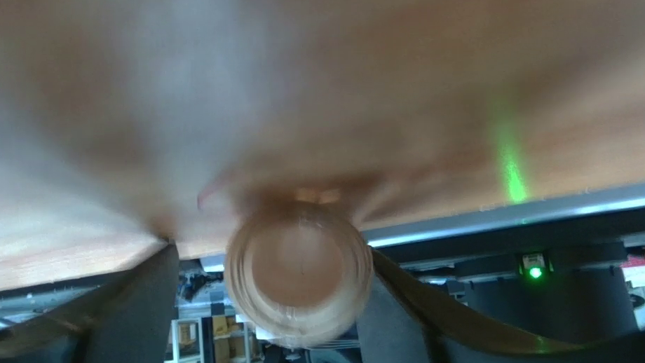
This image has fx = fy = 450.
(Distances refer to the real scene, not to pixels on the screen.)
- Please give distance of the point at x=399, y=172 from the point at x=360, y=294. A rough figure will do. Say it as you would aloud.
- One inch
- How far away from the viewer does the point at x=360, y=294 sit? A rough figure will do. Say it as you would aloud.
- Four inches
- Say whether the point at x=453, y=130 is located less than 2 inches from the camera that shot this. Yes or no?
- No
- Which is nearest the camera out of the point at x=85, y=168 and the point at x=488, y=151?
- The point at x=85, y=168
